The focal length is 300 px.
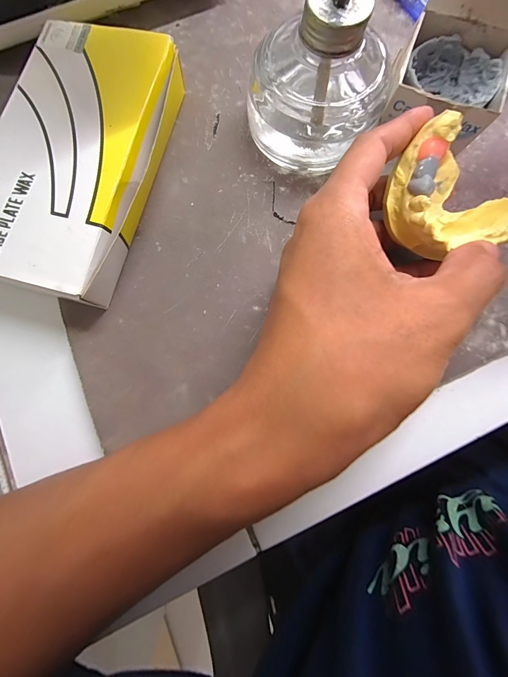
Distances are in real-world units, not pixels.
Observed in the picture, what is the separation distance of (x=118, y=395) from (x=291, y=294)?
0.112 m

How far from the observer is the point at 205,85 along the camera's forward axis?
0.174m

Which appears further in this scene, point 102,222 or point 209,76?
point 209,76

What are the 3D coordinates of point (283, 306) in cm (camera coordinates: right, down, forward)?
(1.0, -1.2, 10.2)

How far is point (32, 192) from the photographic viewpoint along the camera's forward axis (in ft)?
0.438

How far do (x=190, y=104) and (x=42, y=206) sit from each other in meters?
0.115

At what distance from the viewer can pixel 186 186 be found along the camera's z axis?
0.169 metres

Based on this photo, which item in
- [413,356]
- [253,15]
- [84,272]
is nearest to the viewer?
[413,356]

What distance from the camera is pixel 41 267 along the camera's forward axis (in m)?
0.130

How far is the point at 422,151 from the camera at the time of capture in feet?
0.412

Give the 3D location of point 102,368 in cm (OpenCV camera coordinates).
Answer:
(-8.1, 1.5, 15.8)

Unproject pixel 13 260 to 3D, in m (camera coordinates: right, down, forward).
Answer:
(-0.114, -0.037, 0.130)

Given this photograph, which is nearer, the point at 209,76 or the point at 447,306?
the point at 447,306

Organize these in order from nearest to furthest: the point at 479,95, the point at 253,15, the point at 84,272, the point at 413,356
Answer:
the point at 413,356 → the point at 84,272 → the point at 479,95 → the point at 253,15

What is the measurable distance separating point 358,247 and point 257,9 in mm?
217

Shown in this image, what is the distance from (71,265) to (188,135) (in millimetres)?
113

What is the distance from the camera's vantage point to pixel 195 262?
0.546 feet

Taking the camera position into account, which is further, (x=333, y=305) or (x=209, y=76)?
(x=209, y=76)

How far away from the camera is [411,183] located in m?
0.127

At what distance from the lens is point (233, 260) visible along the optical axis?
0.168 m

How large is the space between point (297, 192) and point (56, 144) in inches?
5.28

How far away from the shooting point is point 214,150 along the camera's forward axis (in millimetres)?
172

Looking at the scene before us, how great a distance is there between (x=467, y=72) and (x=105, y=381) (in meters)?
0.271
